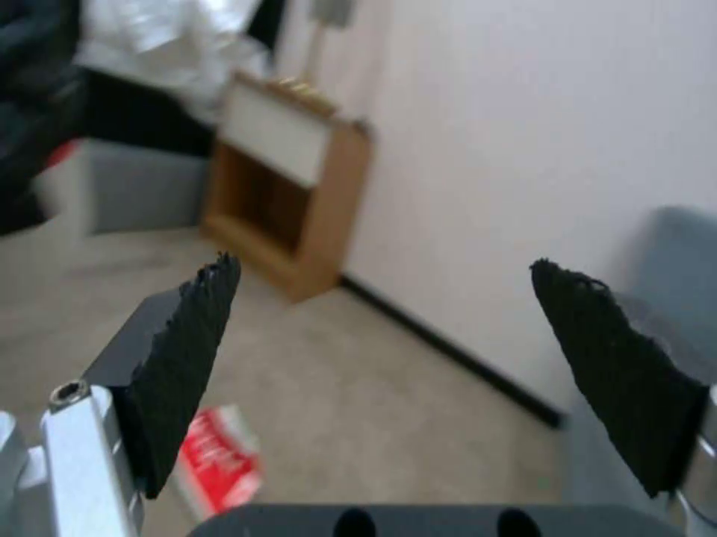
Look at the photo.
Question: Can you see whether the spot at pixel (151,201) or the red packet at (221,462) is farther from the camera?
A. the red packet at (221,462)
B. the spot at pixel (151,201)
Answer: B

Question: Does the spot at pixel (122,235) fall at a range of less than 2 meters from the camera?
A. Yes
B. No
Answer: A

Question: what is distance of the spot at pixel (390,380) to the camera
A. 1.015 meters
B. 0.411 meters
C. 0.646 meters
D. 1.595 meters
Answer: A

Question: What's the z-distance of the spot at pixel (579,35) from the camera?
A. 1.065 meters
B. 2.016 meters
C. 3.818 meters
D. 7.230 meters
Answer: A

